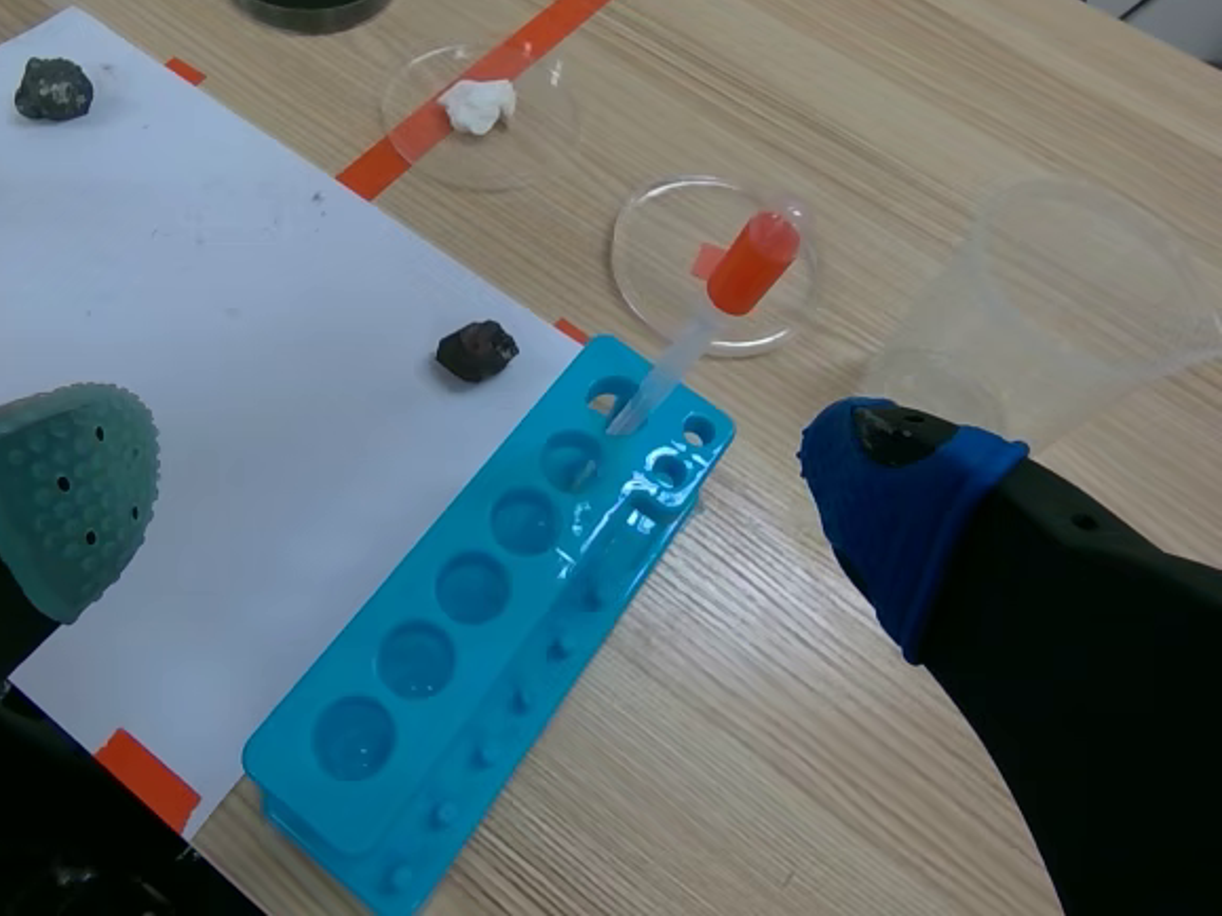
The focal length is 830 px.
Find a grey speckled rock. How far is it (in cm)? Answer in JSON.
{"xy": [55, 91], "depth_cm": 33.4}
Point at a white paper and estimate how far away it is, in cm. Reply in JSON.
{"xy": [140, 245], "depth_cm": 32.3}
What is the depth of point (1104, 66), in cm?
44.8
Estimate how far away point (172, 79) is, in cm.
36.5
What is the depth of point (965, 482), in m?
0.087
